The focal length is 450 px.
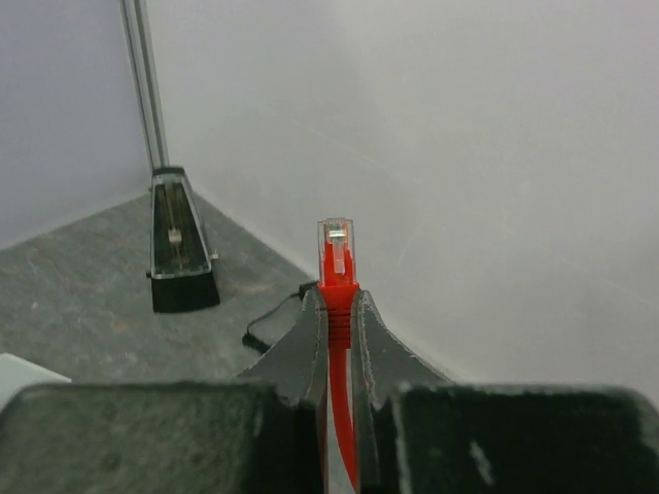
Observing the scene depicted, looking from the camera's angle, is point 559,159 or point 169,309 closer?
point 559,159

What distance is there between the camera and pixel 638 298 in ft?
1.33

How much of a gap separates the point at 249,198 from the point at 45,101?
1.145 ft

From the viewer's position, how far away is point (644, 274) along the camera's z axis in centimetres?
39.2

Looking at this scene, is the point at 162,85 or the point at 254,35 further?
the point at 162,85

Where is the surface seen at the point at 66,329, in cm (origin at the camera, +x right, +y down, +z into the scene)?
(-35.2, 11.1, 60.7)

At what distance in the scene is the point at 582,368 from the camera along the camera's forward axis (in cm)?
47.5

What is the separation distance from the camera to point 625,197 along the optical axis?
377 mm

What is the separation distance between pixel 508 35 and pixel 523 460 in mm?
440

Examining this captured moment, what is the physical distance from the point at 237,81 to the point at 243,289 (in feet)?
1.02

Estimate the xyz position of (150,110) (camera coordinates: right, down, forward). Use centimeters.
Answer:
(-33.1, -25.4, 83.8)

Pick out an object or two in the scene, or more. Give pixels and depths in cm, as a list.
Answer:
- red plug [336, 246]: 14.6 cm

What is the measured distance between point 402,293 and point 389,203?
13.6 cm

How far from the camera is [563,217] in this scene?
1.385 ft

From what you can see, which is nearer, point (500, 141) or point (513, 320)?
point (500, 141)

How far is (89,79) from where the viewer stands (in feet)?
2.46

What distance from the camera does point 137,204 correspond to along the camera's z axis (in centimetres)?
83.0

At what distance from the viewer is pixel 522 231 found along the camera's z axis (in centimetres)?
45.7
